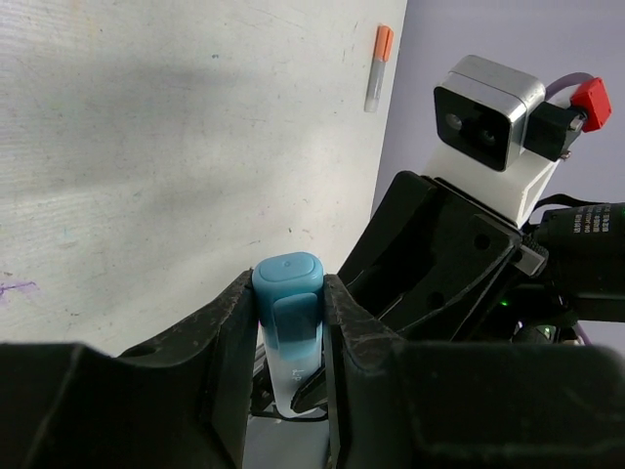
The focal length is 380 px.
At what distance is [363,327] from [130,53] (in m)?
0.253

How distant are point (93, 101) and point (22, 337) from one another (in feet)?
0.523

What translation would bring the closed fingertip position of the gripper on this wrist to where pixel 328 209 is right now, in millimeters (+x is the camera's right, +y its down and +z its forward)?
(40, -59, 422)

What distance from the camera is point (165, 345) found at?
0.078 m

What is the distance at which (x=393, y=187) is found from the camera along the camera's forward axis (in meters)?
0.195

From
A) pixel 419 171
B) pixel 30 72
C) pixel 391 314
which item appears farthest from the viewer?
pixel 419 171

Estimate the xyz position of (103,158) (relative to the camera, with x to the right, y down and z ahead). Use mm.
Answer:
(-137, -54, 258)

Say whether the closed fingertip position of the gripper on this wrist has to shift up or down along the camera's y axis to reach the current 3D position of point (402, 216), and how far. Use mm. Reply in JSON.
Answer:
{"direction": "up", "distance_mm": 27}

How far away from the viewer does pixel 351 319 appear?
9.5cm

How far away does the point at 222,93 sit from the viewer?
331mm

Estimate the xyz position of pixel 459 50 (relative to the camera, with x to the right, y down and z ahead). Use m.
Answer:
(0.250, -0.304, 0.616)

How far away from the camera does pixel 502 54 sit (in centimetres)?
58.9

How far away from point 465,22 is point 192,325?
687mm

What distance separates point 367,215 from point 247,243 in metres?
0.347

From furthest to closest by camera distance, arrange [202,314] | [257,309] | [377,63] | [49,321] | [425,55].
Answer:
[425,55] > [377,63] > [49,321] > [257,309] > [202,314]

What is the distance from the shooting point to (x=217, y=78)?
32.2 centimetres

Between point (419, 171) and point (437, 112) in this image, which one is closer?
point (437, 112)

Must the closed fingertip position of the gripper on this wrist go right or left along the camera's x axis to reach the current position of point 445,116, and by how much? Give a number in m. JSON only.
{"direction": "right", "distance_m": 0.072}

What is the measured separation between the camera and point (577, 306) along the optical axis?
236 millimetres

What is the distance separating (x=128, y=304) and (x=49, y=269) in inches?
2.96

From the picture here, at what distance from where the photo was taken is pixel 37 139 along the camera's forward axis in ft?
0.726

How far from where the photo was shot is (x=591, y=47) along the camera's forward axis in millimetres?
535

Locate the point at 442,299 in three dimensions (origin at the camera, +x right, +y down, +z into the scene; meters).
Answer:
(0.064, 0.028, 0.177)

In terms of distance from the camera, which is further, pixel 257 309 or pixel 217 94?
pixel 217 94

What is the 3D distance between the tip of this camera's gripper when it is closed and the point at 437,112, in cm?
10.9

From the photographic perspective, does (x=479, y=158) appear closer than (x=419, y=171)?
Yes

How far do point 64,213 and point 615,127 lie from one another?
2.255 ft
